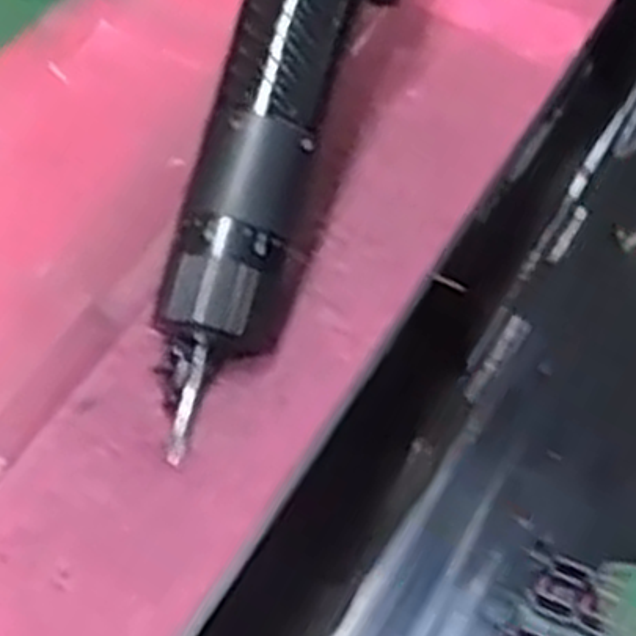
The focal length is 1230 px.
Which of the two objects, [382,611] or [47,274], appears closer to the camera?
[382,611]

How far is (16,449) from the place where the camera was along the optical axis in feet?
1.12

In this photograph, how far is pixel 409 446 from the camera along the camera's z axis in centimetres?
32.9

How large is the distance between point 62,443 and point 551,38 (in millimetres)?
212

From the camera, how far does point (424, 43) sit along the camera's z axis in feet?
1.40

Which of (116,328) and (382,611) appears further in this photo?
(116,328)

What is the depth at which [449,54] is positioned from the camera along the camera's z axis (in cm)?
42.0

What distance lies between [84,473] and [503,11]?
0.22 meters

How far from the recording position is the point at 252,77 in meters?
0.35

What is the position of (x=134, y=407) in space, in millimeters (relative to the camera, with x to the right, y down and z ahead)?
(-50, 24, 347)

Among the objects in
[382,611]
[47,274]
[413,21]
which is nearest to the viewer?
[382,611]

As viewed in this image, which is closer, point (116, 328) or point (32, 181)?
point (116, 328)

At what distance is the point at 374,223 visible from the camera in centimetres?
37.7

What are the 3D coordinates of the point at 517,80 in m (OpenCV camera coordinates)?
(0.067, -0.080, 0.410)

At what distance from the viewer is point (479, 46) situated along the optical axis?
420 millimetres

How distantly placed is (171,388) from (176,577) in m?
0.05

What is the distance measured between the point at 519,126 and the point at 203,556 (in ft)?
0.57

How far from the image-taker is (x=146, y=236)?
381 millimetres

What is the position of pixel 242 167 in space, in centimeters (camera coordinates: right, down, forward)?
(-2.1, -4.2, 34.3)

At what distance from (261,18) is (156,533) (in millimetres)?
146

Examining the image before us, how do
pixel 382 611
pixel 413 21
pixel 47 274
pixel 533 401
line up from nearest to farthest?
pixel 382 611 → pixel 533 401 → pixel 47 274 → pixel 413 21

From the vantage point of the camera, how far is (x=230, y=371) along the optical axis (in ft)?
1.15
